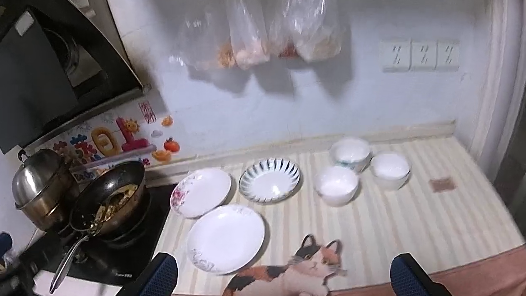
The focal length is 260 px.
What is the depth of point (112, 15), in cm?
49.2
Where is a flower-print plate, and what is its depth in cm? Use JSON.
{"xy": [202, 192], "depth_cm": 78.4}
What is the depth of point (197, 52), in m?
0.55
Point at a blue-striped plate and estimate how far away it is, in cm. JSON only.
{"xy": [271, 181], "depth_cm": 76.4}
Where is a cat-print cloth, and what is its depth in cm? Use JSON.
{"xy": [285, 277], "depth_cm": 53.8}
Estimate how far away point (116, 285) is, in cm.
56.0
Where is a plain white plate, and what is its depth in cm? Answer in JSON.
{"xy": [225, 238], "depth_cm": 64.3}
